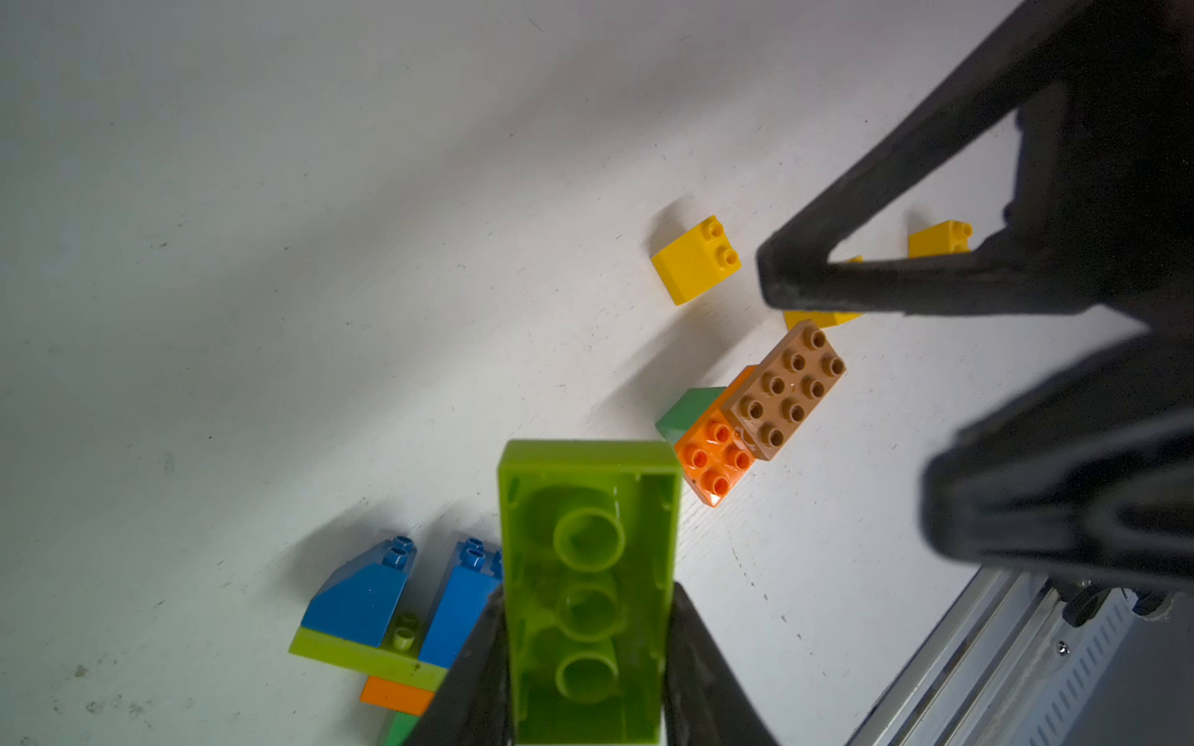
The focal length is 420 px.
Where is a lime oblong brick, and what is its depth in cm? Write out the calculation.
Pixel: (589, 516)
Endpoints: (505, 592), (671, 592)
Size in the image = 671 − 505 = 166 px
Actual size ≈ 3.2 cm
Distance from the camera = focal length × actual size / size in the image = 420 × 3.2 / 166 = 8.1 cm
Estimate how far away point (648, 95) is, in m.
0.258
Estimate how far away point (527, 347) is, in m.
0.227
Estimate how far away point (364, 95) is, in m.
0.214
